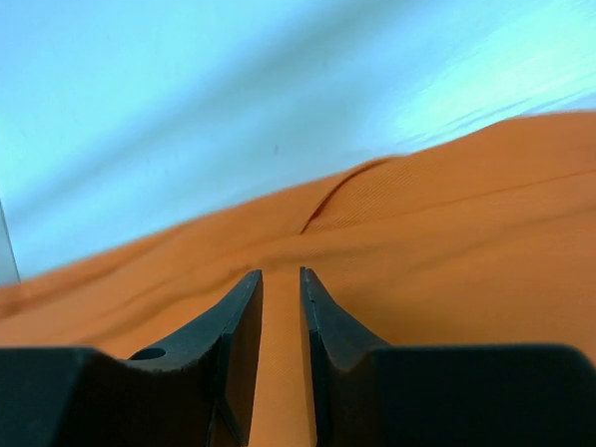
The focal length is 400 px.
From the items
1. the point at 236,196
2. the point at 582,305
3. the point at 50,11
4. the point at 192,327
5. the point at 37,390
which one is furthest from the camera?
the point at 50,11

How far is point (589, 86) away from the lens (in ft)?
0.554

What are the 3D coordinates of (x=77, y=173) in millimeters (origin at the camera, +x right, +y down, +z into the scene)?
(-170, -39, 301)

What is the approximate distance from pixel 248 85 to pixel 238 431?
20.0 centimetres

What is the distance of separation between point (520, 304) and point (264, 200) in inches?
5.57

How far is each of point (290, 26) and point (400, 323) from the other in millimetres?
175

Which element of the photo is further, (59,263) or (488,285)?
(59,263)

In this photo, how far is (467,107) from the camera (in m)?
0.189

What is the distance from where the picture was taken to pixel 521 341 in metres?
0.181

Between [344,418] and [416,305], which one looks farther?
[416,305]

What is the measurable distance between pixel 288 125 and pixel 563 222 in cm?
14.5

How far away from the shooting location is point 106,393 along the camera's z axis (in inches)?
1.35

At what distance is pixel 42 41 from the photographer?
0.311 m

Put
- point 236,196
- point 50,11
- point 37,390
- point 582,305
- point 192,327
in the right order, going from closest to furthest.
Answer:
point 37,390, point 192,327, point 582,305, point 236,196, point 50,11

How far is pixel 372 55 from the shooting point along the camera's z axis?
20.6cm

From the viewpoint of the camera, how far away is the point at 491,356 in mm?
33

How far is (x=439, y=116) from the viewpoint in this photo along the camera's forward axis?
0.194 meters

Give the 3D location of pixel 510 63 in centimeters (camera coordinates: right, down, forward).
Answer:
(9.7, -7.3, 18.0)

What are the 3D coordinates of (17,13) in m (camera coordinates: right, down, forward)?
(-0.232, -0.174, 0.323)

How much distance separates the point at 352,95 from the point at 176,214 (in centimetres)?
13.7

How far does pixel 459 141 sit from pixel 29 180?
33.1 centimetres

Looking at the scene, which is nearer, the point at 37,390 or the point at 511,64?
the point at 37,390

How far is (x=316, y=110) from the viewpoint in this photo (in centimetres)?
22.0
